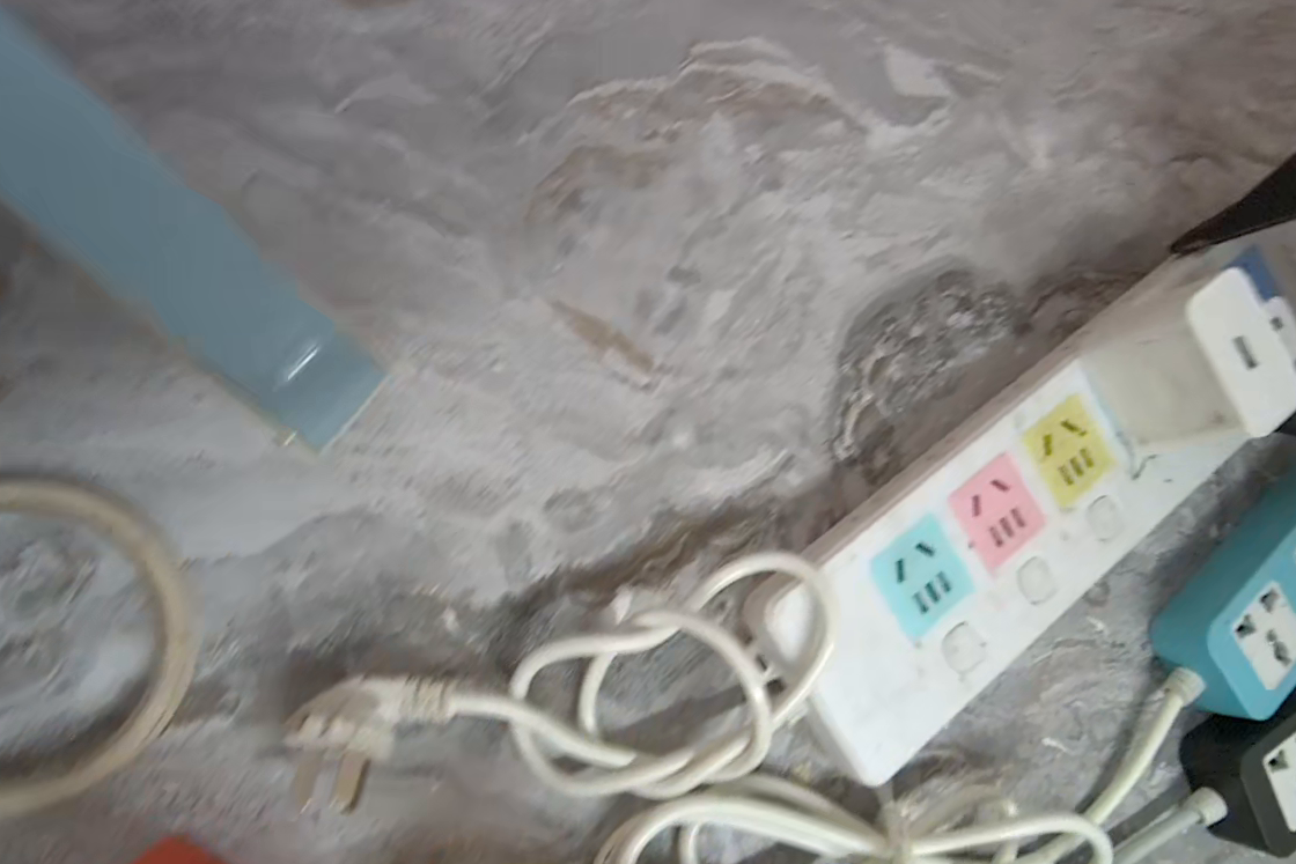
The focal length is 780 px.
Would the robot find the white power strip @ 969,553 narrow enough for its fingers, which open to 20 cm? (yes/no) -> Yes
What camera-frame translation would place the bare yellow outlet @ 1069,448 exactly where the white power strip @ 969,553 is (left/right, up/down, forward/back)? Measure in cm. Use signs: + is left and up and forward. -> (+4.7, -3.9, -1.7)
